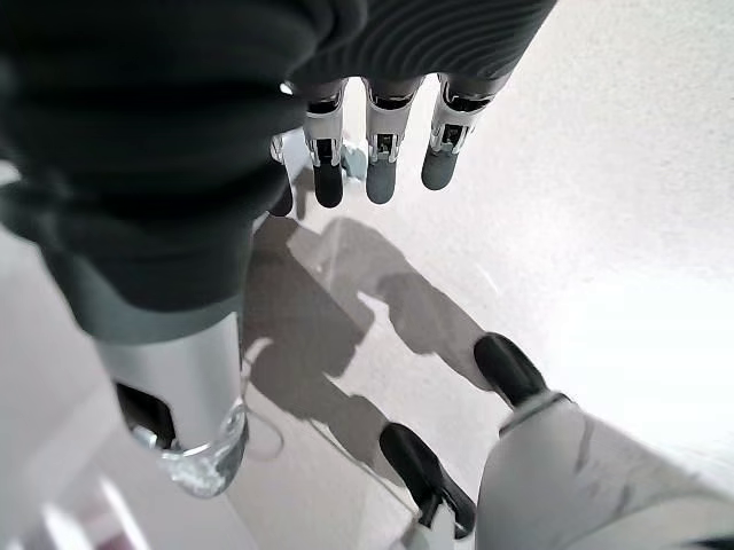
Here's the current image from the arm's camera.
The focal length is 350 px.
### For this image, is the camera closer to the spot at [583, 242] or not, when compared with the spot at [268, 503]?
[A] No
[B] Yes
B

### What's the range from the camera to the spot at [468, 470]?
[A] 14.1 inches
[B] 24.6 inches
B

### Tell me if the spot at [720, 379] is beyond 10 inches from the camera.
[A] Yes
[B] No
A

### Is the camera more than 8 inches away from the spot at [728, 299]?
[A] Yes
[B] No
A

### Please report the distance between the lens and the spot at [700, 65].
[A] 19.0 inches
[B] 9.7 inches
A

